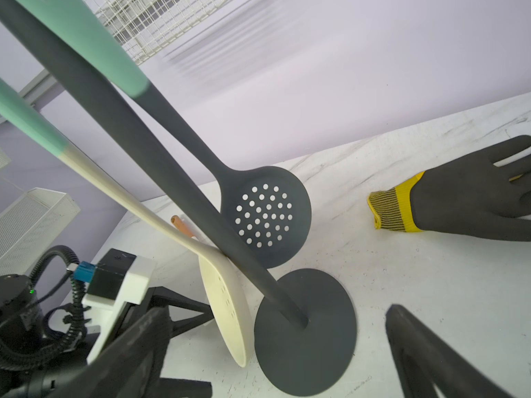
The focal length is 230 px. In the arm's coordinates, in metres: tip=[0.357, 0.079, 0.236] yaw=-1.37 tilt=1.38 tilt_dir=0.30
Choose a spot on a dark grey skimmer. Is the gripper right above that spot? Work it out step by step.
Dark grey skimmer: pixel (266, 214)
Where the gripper would land: below the picture
Offset right in the picture ~ -0.045 m
Offset up in the picture ~ 0.138 m
Picture right, in the arm's axes = (cos(yaw), sin(yaw)) = (cos(-1.37), sin(-1.37)) = (0.199, -0.980)
Picture up, in the arm's axes = (-sin(yaw), cos(yaw)) = (0.980, 0.199)
Move = offset right * picture right + offset up * picture up = -0.045 * (0.199, -0.980) + 0.138 * (0.980, 0.199) = (0.126, 0.072) m
Target = tip + move = (0.357, 0.079) + (0.126, 0.072) = (0.483, 0.151) m
Distance to move = sqrt(0.126**2 + 0.072**2) = 0.145 m
Lined up (within 0.02 m)? 0.145 >= 0.02, so no
